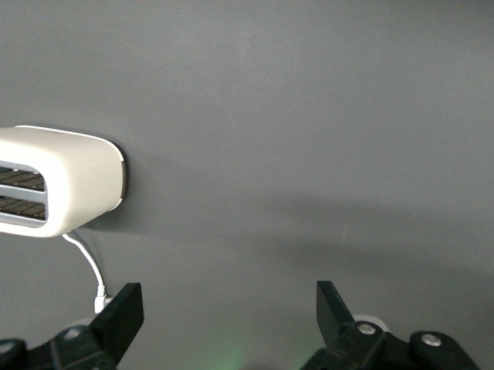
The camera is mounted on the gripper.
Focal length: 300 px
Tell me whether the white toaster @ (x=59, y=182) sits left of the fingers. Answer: yes
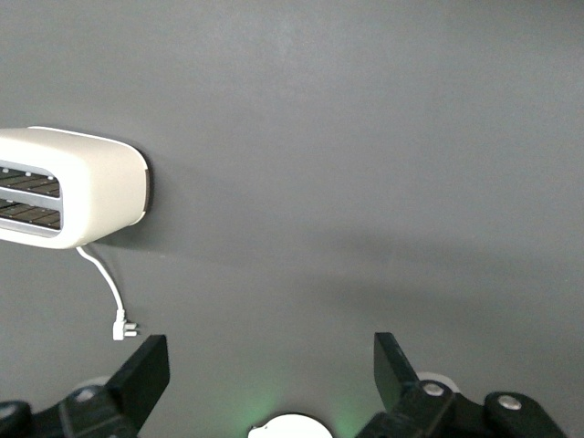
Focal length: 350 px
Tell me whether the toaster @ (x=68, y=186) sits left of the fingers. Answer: yes
